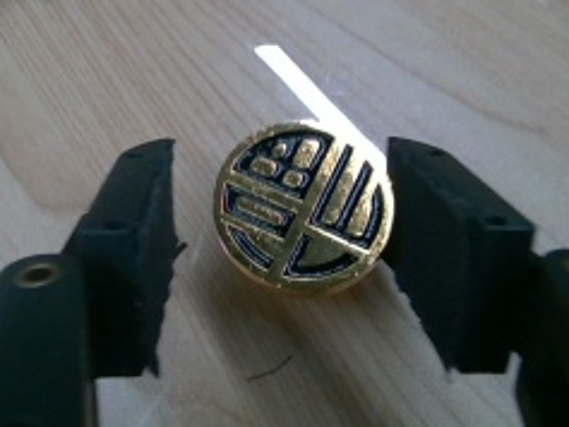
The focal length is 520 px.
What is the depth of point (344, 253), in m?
0.089
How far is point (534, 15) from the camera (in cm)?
14.2
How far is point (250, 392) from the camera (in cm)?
10.5
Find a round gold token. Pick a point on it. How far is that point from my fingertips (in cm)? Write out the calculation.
Where the fingertips would meet: pixel (275, 171), depth ≈ 11.2 cm
Round gold token: pixel (303, 197), depth ≈ 9.4 cm
Forward = object depth - fingertip depth = 9.4 - 11.2 = -1.8 cm
Right of the fingertips ≈ 0.4 cm
Down from the fingertips ≈ 0.4 cm
Total distance = √(forward² + right² + down²) = √((-1.8)² + 0.4² + 0.4²) = 1.9 cm
